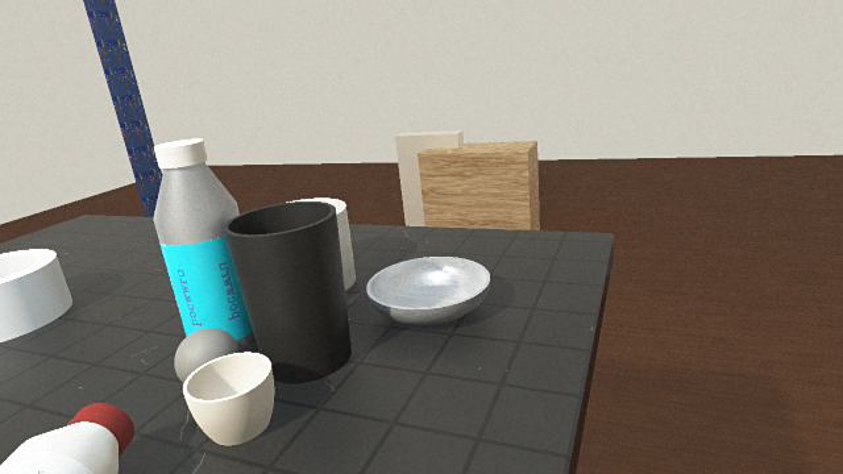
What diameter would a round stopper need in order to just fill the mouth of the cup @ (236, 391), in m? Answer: 0.04m
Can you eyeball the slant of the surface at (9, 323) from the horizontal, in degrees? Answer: 90 degrees
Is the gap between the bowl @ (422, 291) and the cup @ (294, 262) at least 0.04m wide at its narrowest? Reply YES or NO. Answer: NO
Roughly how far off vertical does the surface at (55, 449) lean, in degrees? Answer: 68 degrees
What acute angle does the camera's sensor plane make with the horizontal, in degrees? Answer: 70 degrees
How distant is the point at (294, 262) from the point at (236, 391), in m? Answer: 0.09m
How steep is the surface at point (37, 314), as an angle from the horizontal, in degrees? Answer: 90 degrees
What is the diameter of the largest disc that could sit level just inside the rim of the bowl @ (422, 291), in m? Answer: 0.09m
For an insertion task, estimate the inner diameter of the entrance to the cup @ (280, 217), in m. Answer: 0.06m
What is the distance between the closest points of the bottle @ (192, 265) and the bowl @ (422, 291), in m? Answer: 0.08m
